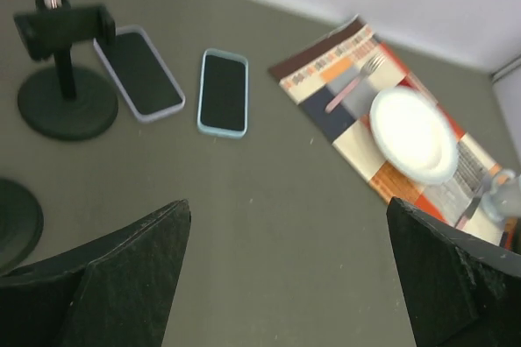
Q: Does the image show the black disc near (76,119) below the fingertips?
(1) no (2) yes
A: 1
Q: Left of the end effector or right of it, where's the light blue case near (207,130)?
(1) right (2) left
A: 2
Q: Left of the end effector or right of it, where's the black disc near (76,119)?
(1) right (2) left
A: 2
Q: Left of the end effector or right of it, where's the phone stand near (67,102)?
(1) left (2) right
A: 1
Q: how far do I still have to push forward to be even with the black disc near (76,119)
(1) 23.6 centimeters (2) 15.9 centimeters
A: 1
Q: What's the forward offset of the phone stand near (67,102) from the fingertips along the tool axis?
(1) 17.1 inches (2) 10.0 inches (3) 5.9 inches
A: 2
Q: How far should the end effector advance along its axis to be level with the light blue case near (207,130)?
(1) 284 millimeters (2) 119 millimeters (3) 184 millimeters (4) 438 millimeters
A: 1
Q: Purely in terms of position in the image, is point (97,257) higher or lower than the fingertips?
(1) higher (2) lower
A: 2
